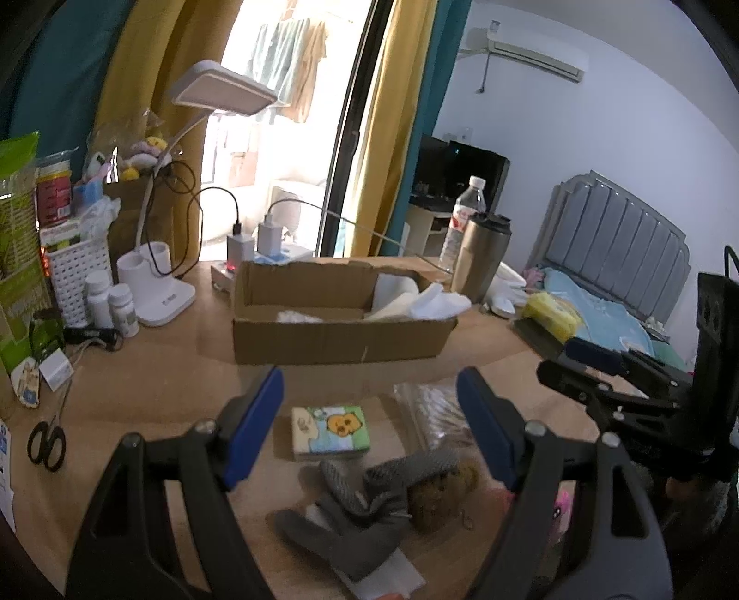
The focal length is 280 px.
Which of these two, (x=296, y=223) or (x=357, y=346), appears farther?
(x=296, y=223)

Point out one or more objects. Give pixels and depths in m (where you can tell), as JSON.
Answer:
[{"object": "scissors", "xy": [46, 443]}, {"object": "tissue pack", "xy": [330, 431], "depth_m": 0.215}, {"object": "box", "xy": [333, 333], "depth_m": 0.284}]

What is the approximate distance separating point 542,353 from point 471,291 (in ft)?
0.58

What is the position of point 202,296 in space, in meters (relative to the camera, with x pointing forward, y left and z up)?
(0.369, 0.244, 0.002)

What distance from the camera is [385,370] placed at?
329 millimetres

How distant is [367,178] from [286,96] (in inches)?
33.52

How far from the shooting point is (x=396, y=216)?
4.021 feet

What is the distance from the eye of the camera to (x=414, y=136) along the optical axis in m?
1.06

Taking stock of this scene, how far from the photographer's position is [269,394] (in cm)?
9.8

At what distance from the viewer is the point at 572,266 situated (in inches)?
70.26

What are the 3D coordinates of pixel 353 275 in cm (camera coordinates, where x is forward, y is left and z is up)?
(39.8, 2.1, 3.2)

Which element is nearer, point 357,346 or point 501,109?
point 357,346

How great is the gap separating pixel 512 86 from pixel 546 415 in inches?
93.22

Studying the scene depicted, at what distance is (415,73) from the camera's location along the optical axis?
0.86 m

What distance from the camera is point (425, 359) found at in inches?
14.15

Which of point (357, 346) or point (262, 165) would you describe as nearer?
point (357, 346)

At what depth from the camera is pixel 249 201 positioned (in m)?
2.05

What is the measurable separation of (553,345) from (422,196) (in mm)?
1318
